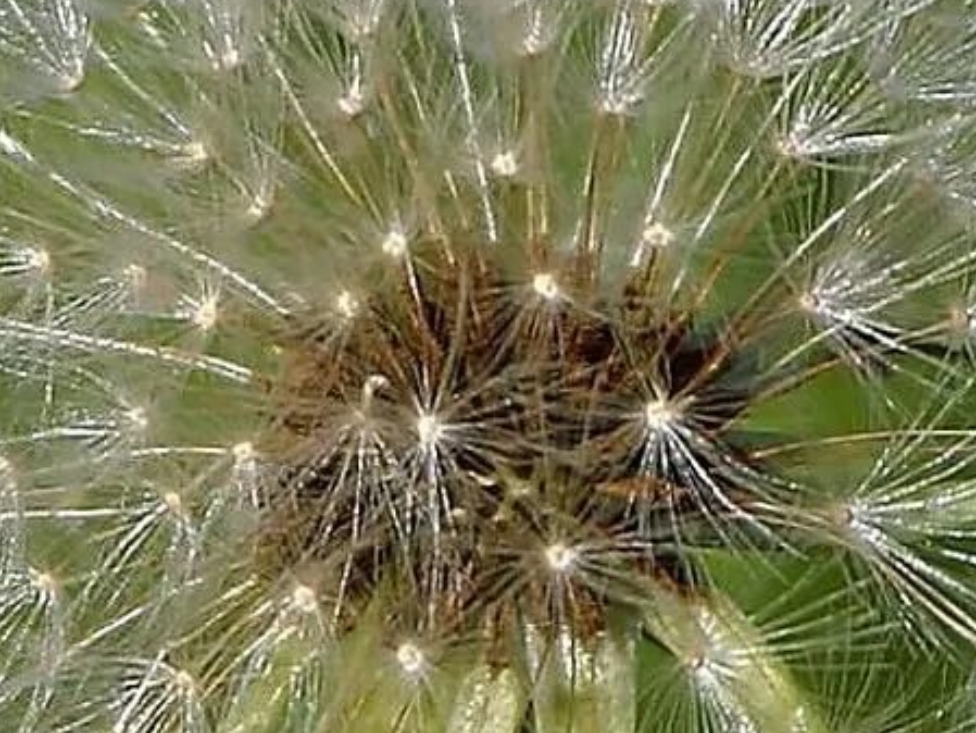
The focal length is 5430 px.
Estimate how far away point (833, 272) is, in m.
0.158
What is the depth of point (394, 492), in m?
0.155
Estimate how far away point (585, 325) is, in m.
0.156
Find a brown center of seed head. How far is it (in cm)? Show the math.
Pixel: (496, 449)
Edge pixels: (261, 468), (733, 425)
Size in the image = sqrt((733 - 261)**2 + (468 - 425)**2) = 474 px
True size ~ 1.4 cm
Distance = focal length * true size / size in the image = 5430 * 1.4 / 474 = 16.0 cm
